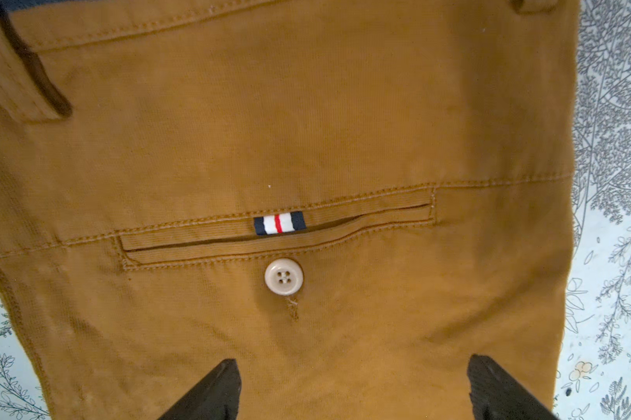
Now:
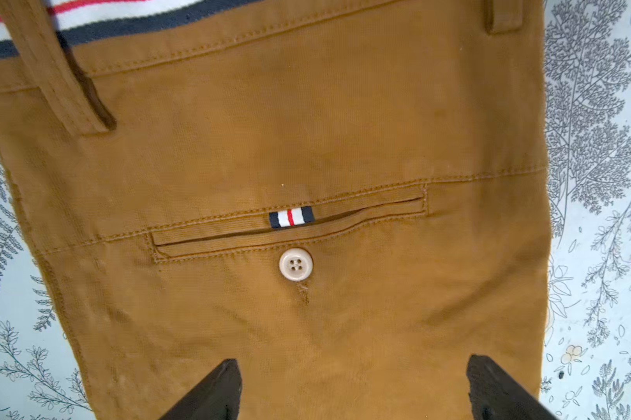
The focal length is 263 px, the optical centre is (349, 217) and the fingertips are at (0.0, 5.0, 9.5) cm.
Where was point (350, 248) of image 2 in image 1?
[346, 259]
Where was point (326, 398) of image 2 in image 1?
[316, 419]
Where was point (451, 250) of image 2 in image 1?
[460, 263]
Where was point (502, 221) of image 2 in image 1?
[519, 232]
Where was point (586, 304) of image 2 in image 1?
[599, 319]
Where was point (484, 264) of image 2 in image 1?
[496, 279]
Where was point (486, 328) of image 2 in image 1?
[495, 348]
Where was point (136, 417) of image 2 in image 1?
out of view
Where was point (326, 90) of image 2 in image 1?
[321, 76]
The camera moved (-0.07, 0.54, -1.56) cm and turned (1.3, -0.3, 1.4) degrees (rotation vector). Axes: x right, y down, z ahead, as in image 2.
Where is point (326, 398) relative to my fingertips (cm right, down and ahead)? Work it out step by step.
Same point in image 1: (316, 419)
Lens distortion: small
Without the rotation = (316, 419) rotated by (-1.3, 0.3, -1.4) degrees = (322, 429)
Disparity in y = 429 - 398 = 31 px
Pixels from centre = 429 - 217 = 212 px
Depth = (focal length * move down - pixels from centre * move ahead) / disparity = (263 * 0.54 - 212 * (-1.56)) / 31 = (142.02 - (-330.72)) / 31 = 472.74 / 31 = 15.2 cm
Right of the camera: about -1.4 cm
Down from the camera: about 9.8 cm
From the fingertips = (right, down, depth) - fingertips = (-1.4, 9.8, 15.2) - (0.0, 5.0, 9.5) = (-1.4, 4.8, 5.7) cm
Would the fingertips close on that exact spot? no
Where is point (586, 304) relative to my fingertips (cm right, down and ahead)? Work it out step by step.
Same point in image 1: (599, 319)
Lens distortion: small
Without the rotation = (599, 319) rotated by (-1.3, 0.3, -1.4) degrees = (606, 320)
Disparity in x = 606 - 586 = 20 px
Pixels from centre = 606 - 349 = 257 px
Depth = (focal length * move right - pixels from centre * move ahead) / disparity = (263 * (-0.07) - 257 * (-1.56)) / 20 = (-18.41 - (-400.92)) / 20 = 382.51 / 20 = 19.1 cm
Right of the camera: about 17.2 cm
Down from the camera: about 6.0 cm
From the fingertips = (right, down, depth) - fingertips = (17.2, 6.0, 19.1) - (0.0, 5.0, 9.5) = (17.2, 1.0, 9.6) cm
Would the fingertips close on that exact spot? no
